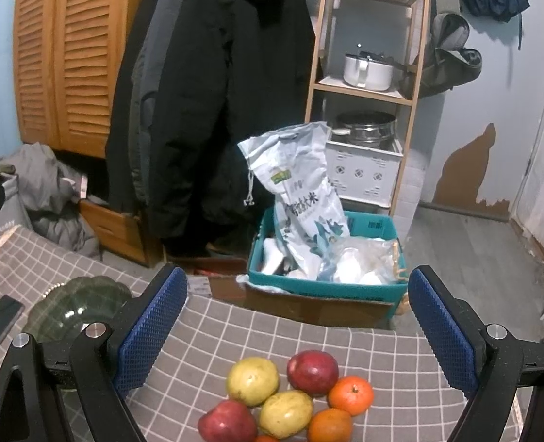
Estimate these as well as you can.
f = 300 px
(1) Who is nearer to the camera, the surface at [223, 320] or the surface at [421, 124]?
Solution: surface at [223, 320]
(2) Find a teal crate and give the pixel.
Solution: [328, 286]
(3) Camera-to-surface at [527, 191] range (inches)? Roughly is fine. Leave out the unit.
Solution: 52
